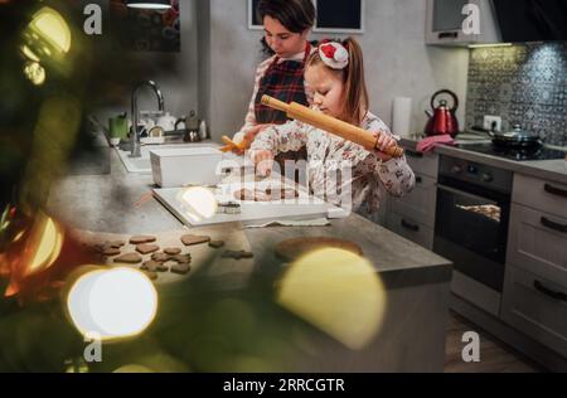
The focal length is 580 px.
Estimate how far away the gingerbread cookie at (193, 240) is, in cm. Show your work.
Edge pixels: (180, 241), (210, 237)
Real size ≈ 6.5 cm
Size in the image = √((210 − 180)² + (241 − 237)²) = 30 px
Depth = focal length × real size / size in the image = 580 × 6.5 / 30 = 125.7 cm
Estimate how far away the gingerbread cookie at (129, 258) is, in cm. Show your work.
Edge pixels: (113, 258), (142, 258)
Real size ≈ 5.5 cm
Size in the image = 142 − 113 = 29 px
Depth = focal length × real size / size in the image = 580 × 5.5 / 29 = 110.0 cm
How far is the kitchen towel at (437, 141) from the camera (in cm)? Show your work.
Edge pixels: (415, 150), (454, 138)
Real size ≈ 23.2 cm
Size in the image = √((454 − 415)² + (150 − 138)²) = 41 px
Depth = focal length × real size / size in the image = 580 × 23.2 / 41 = 328.2 cm
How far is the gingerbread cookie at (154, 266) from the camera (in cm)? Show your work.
Edge pixels: (142, 264), (168, 268)
Real size ≈ 5.0 cm
Size in the image = √((168 − 142)² + (268 − 264)²) = 26 px
Depth = focal length × real size / size in the image = 580 × 5.0 / 26 = 111.5 cm
